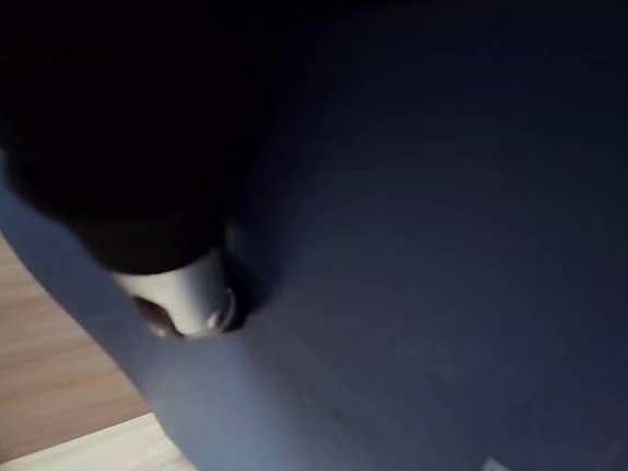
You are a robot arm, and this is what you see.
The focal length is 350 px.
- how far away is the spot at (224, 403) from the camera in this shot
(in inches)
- 5.0 in
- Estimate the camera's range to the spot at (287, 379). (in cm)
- 10.1 cm
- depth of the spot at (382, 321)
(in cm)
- 7.4 cm
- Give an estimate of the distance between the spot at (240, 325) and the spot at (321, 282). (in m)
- 0.039 m
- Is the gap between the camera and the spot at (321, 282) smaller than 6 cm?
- no
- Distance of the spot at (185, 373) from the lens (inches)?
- 5.2 in
